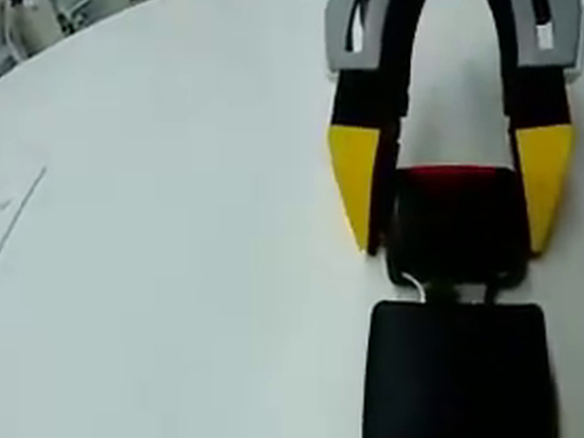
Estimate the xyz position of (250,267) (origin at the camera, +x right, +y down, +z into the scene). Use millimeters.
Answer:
(-18, 20, 190)

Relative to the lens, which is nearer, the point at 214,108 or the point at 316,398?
the point at 316,398

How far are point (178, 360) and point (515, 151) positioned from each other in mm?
151

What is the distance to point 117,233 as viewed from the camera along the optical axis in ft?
0.780

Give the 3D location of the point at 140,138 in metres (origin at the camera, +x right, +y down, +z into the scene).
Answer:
(-0.111, -0.057, 0.304)

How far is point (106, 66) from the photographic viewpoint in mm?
463

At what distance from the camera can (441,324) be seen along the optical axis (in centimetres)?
11.1

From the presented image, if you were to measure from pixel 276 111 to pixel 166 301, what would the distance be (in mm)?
135

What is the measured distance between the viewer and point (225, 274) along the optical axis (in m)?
0.192

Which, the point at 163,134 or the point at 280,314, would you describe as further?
the point at 163,134

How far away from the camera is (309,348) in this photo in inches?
6.14

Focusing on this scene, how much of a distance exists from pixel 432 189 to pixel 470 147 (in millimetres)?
65

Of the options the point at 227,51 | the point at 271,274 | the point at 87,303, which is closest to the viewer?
the point at 271,274

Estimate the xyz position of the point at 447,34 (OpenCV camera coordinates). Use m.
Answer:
(0.104, -0.139, 0.299)

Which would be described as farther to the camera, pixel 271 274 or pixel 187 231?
pixel 187 231

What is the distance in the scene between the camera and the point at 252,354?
161mm

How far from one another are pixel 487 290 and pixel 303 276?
0.237ft

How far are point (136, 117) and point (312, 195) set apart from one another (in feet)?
0.642

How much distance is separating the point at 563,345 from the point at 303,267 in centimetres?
10.5

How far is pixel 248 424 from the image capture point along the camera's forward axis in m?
0.143

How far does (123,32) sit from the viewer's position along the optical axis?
55.3 cm

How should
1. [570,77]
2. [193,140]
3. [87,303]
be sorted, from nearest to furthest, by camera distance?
[570,77], [87,303], [193,140]

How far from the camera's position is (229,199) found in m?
0.225
